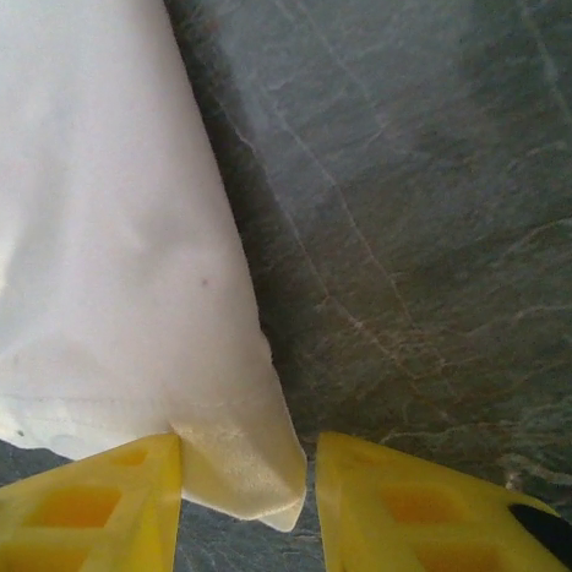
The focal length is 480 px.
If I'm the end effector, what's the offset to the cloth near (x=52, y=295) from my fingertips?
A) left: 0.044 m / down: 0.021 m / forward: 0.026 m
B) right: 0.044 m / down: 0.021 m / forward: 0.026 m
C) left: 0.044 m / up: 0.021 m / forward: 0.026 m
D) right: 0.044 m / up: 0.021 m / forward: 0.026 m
C

